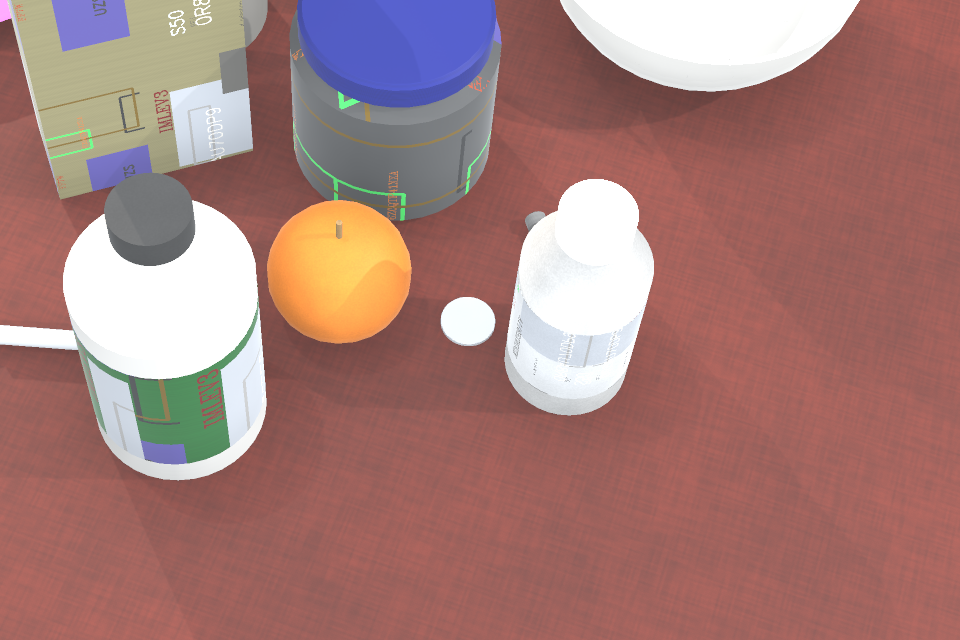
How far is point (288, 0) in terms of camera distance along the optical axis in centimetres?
84.6

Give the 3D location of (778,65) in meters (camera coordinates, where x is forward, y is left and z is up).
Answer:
(0.779, -0.130, 0.111)

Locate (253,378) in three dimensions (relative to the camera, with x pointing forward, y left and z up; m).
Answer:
(0.690, 0.088, -0.023)

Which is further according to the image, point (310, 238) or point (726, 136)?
point (726, 136)

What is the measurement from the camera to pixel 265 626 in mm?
691

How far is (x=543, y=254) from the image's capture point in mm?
676

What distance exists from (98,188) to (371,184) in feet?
0.407

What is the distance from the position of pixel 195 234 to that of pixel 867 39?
0.381 m

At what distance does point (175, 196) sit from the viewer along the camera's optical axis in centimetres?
61.4

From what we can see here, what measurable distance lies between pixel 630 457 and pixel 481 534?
7.1 cm

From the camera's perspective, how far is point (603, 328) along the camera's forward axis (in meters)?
0.683

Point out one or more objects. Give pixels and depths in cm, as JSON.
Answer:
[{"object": "bottle", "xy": [579, 300], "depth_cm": 67.3}]

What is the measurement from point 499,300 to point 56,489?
0.202 m

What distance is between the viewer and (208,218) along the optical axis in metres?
0.645

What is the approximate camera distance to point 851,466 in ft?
2.435

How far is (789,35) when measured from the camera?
83.8 cm

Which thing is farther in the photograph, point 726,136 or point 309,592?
point 726,136
